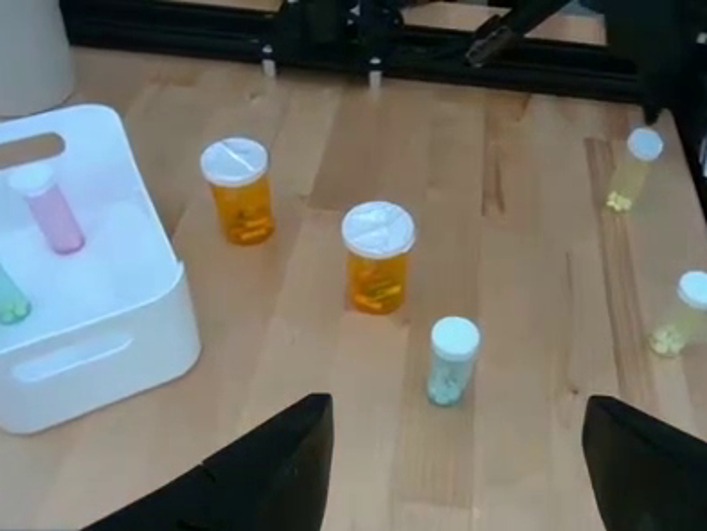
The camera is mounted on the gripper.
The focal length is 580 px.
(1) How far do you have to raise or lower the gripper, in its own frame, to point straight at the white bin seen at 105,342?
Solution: down 5.7 centimetres
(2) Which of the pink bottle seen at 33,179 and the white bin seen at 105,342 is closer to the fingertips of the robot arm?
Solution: the white bin
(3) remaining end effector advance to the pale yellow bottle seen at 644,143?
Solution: approx. 36.6 centimetres
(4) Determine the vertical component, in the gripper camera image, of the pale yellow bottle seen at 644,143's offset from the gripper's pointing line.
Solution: up 3.8 centimetres
